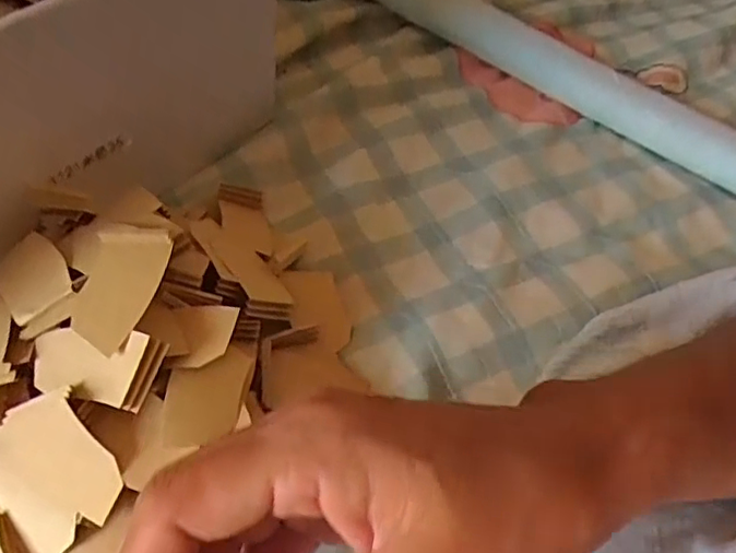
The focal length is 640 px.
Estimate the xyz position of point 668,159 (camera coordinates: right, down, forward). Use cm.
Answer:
(18.0, -7.0, 38.0)

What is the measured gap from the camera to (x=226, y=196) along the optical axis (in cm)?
31.6

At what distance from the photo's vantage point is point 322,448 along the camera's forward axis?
0.502ft

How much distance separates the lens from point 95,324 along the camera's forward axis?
22.4cm

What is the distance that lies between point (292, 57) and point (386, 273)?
0.568 feet

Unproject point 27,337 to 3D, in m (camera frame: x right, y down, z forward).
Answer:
(-0.123, 0.022, 0.230)

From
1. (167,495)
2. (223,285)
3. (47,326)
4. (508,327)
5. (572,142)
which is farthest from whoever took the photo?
(572,142)

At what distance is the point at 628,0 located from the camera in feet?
1.52

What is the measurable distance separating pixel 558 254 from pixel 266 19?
19.2 cm

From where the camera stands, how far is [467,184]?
0.35 metres

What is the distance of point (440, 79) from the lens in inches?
15.74

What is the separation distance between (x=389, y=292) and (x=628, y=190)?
15.2cm

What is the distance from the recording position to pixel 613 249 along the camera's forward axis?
0.33 metres

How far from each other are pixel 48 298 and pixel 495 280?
195 mm

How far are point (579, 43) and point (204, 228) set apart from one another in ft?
0.93

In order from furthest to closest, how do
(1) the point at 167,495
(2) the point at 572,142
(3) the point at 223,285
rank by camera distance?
(2) the point at 572,142, (3) the point at 223,285, (1) the point at 167,495

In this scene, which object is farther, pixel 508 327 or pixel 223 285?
pixel 508 327

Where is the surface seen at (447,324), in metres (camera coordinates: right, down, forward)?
(0.036, 0.022, 0.291)

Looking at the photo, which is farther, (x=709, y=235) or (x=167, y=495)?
(x=709, y=235)

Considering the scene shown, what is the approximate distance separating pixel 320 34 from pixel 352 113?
0.237ft

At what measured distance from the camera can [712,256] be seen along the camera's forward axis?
334mm

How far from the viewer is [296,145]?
1.140ft

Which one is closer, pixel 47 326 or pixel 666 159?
pixel 47 326
